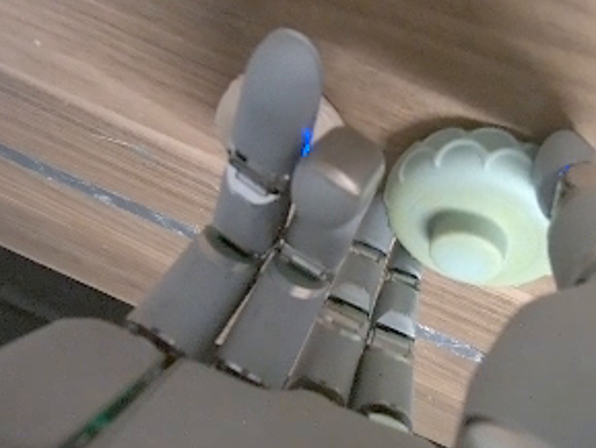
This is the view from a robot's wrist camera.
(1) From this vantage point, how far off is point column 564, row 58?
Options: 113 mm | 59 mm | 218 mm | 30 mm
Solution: 113 mm
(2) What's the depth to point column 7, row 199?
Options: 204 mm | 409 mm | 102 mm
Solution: 409 mm
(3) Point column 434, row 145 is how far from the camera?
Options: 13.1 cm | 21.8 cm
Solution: 13.1 cm
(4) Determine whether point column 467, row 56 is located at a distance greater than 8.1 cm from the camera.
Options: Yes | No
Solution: Yes
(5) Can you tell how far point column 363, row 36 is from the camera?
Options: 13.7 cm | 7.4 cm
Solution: 13.7 cm
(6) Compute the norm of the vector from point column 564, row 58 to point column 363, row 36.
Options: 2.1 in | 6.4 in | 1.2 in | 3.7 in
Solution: 2.1 in
